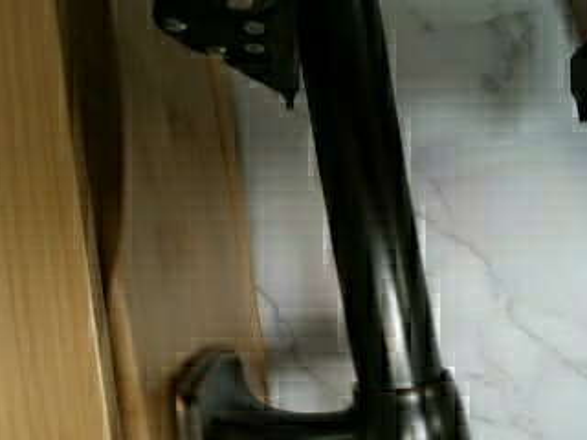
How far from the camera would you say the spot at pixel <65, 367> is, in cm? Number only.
9.9
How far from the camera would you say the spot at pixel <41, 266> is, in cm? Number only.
10.0
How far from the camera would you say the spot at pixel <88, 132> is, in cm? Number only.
10.6
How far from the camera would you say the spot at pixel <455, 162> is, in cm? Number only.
21.8
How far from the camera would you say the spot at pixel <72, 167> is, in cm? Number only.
10.0
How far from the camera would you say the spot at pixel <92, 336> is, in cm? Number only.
9.9
